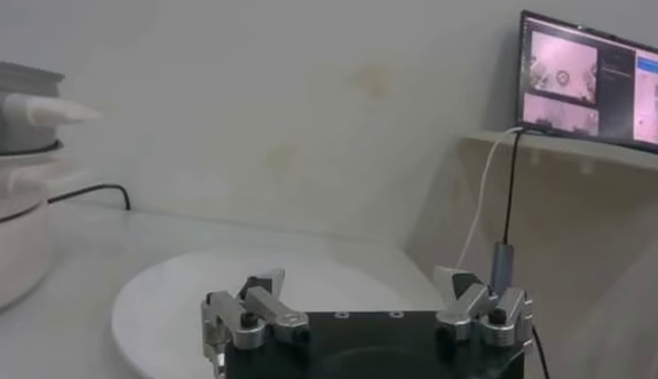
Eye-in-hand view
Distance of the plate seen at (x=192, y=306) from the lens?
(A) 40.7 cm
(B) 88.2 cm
A
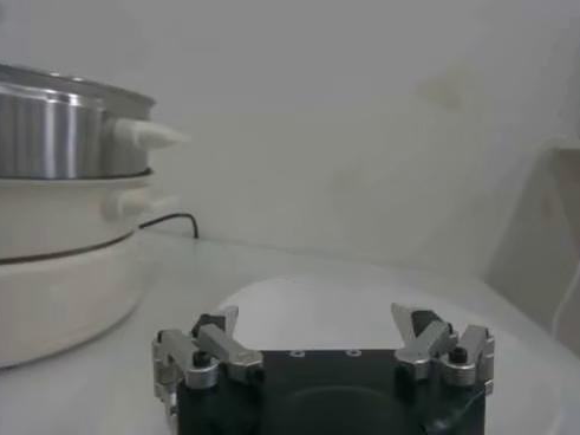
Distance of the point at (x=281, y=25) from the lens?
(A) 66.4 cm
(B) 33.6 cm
A
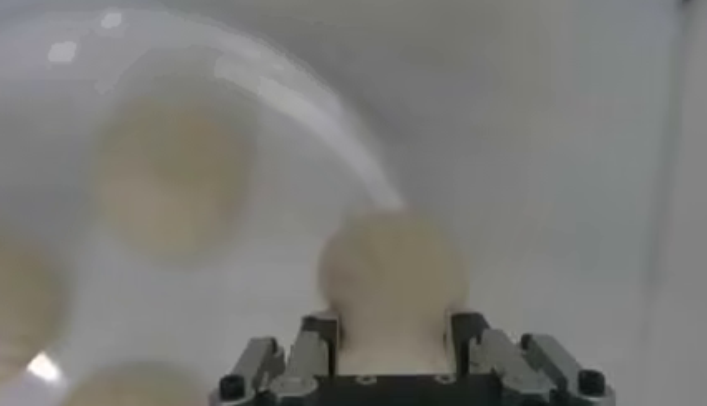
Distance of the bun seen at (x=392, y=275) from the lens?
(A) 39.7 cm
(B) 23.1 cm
B
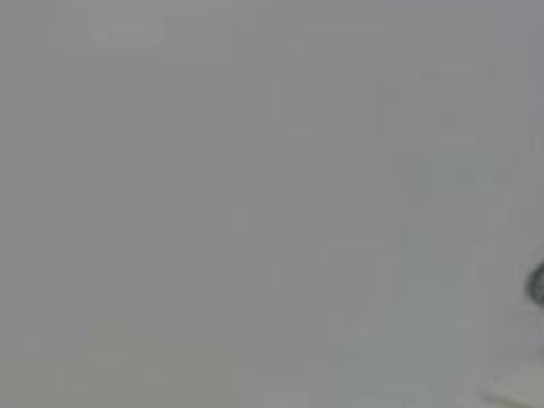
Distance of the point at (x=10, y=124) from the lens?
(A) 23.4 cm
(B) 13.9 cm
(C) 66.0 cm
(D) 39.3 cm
C
